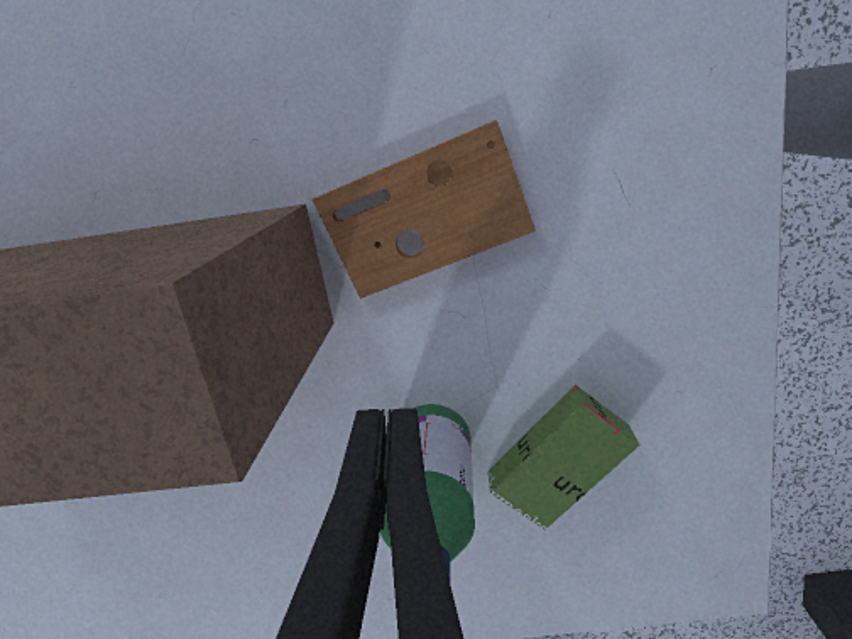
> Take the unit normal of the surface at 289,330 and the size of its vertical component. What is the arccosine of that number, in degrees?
90 deg.
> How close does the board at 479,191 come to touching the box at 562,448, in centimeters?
12.1 centimeters.
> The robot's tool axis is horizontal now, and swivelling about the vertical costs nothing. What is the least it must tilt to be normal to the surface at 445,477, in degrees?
0 deg.
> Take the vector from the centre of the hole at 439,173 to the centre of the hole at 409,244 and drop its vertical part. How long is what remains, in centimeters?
4.9 centimeters.
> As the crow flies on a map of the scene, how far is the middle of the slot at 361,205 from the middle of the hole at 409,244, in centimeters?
4.0 centimeters.
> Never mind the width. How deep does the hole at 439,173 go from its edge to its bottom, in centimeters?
0.4 centimeters.
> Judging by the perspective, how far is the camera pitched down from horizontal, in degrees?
68 deg.
